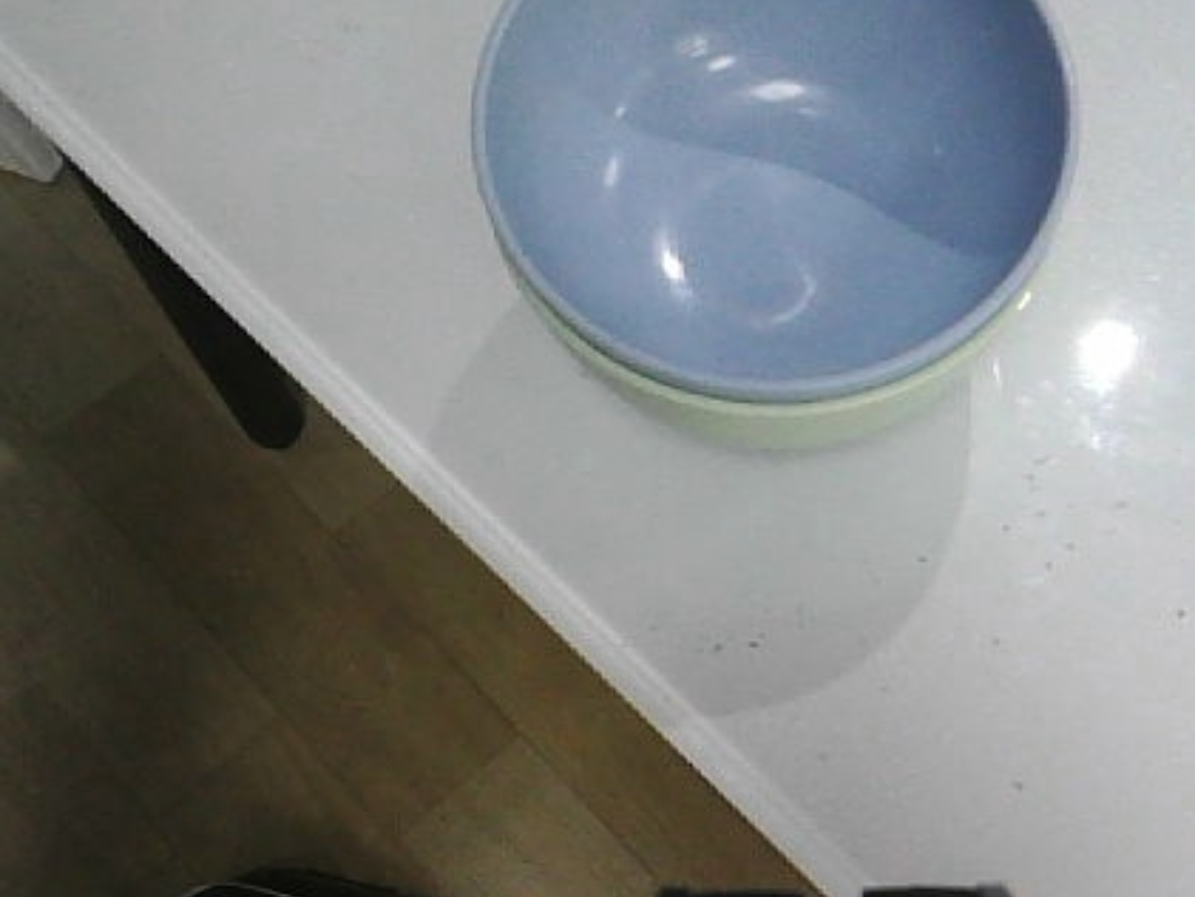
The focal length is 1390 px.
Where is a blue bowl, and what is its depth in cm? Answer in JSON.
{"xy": [776, 185], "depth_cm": 37.0}
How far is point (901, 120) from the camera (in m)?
0.36
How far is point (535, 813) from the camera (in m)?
1.13
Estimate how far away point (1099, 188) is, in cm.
39.4
